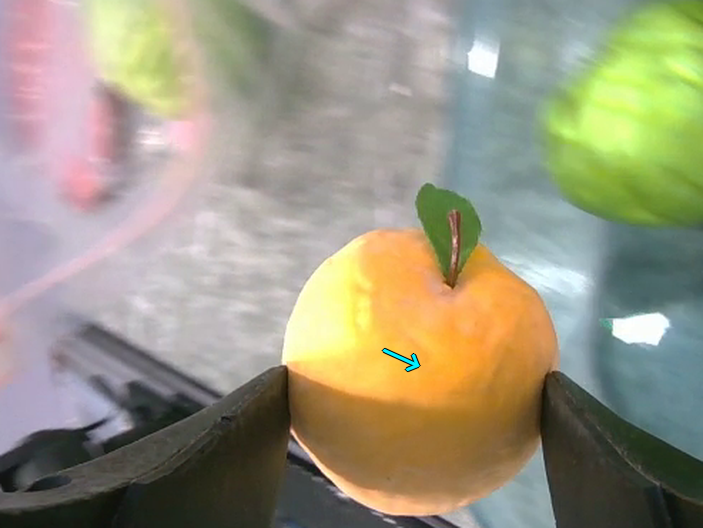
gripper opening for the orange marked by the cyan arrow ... 6.9 cm
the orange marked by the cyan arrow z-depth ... 12.5 cm
